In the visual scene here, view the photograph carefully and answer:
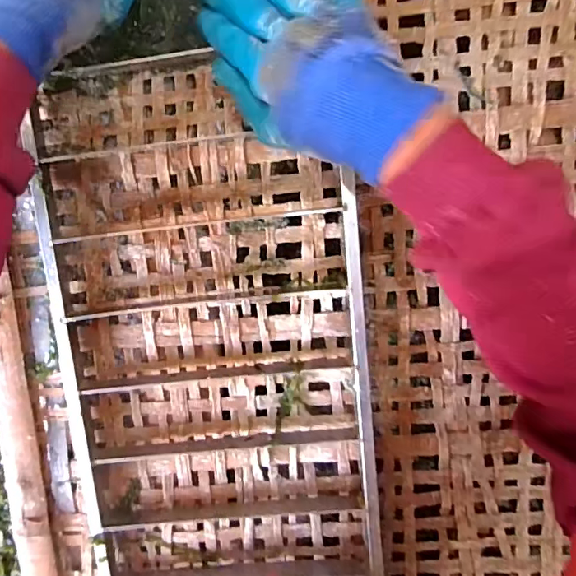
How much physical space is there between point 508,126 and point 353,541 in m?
0.373

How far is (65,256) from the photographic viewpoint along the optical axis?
37.3 centimetres

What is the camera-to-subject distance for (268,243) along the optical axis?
1.293 ft

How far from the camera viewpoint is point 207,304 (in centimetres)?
39.5

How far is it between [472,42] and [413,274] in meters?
0.179

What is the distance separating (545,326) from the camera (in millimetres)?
278

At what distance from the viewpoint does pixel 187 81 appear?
1.164 feet

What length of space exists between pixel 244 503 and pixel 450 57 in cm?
40.4

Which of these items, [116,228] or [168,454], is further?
[168,454]

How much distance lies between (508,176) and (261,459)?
0.973 feet

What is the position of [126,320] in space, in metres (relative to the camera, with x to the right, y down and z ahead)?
(-0.141, 0.027, 0.389)

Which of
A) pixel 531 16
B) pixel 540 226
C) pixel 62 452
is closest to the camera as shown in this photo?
pixel 540 226

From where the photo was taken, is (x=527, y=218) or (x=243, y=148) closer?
(x=527, y=218)

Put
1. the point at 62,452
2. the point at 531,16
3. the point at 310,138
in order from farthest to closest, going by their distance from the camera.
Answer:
the point at 62,452 → the point at 531,16 → the point at 310,138

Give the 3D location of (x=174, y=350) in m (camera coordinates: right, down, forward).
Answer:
(-0.101, 0.052, 0.401)

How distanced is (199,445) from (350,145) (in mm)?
286

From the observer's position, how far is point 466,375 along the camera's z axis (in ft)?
1.414

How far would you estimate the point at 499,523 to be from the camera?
18.38 inches

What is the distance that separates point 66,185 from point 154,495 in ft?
0.933

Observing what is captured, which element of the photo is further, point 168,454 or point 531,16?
point 168,454

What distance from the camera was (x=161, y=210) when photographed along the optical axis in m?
0.376

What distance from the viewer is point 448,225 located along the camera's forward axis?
0.282 metres

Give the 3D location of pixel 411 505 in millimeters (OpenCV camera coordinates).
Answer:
(100, 186, 454)
